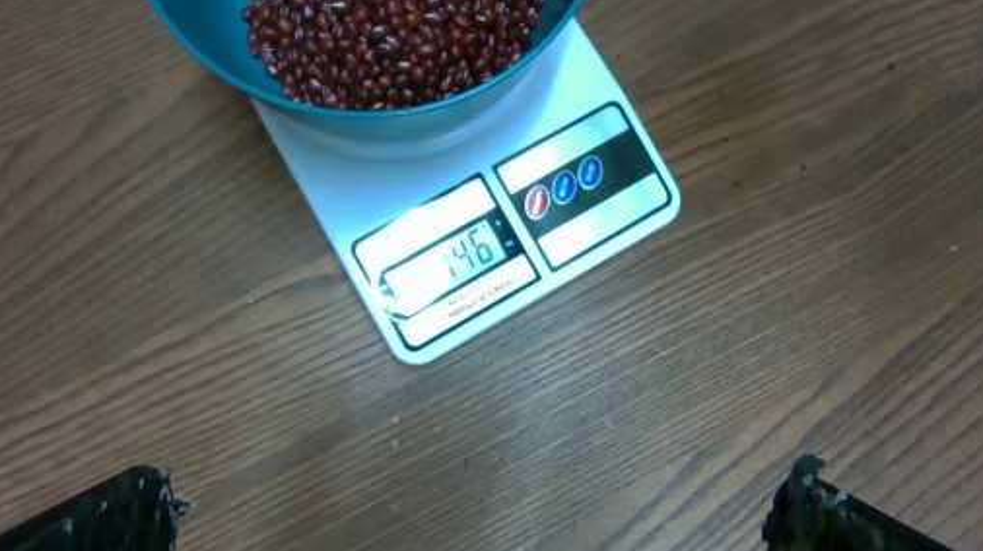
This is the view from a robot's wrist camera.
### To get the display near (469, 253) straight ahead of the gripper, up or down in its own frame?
down

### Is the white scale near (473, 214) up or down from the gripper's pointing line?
down

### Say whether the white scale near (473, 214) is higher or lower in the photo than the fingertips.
higher

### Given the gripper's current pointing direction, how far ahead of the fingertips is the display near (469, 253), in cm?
19.3 cm

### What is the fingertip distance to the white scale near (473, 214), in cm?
20.2 cm

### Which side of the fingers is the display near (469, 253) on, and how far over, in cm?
0.6 cm to the left

